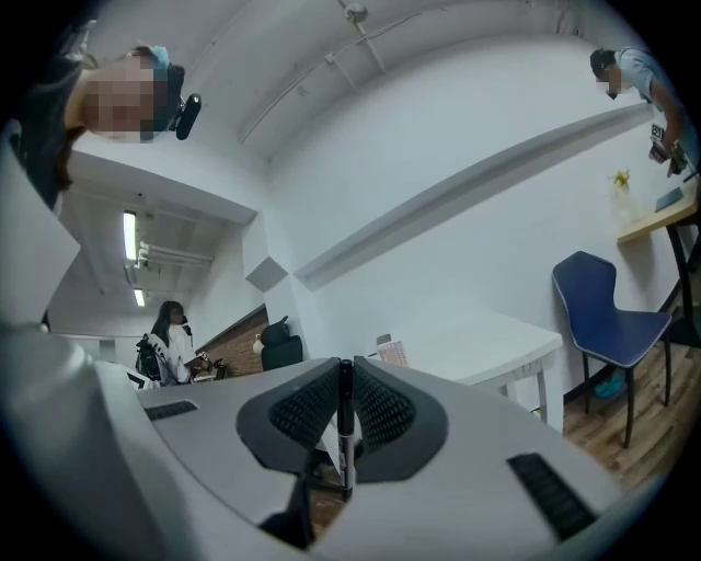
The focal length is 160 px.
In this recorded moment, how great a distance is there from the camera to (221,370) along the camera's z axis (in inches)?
82.27

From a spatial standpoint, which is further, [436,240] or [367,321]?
[367,321]

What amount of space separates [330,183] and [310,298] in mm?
953

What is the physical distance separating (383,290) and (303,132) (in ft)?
6.765

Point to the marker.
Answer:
(344, 426)

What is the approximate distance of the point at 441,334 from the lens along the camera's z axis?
86.0cm

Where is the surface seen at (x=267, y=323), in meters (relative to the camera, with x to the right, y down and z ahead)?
(-0.940, 0.532, 1.739)

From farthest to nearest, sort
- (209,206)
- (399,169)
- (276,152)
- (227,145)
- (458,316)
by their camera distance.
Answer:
(276,152)
(227,145)
(209,206)
(399,169)
(458,316)

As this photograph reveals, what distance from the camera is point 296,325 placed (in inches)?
46.38

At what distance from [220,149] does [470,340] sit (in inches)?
107.25

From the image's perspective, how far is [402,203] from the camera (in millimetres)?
900

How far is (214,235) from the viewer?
2648 mm

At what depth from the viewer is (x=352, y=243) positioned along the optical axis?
1173 millimetres

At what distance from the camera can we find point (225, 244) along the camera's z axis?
7.906 feet

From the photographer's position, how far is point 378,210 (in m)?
0.972

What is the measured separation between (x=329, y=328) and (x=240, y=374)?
2.004m

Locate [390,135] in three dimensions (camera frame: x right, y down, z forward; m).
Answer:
(0.299, -1.055, 0.987)

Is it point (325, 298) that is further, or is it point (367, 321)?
point (325, 298)
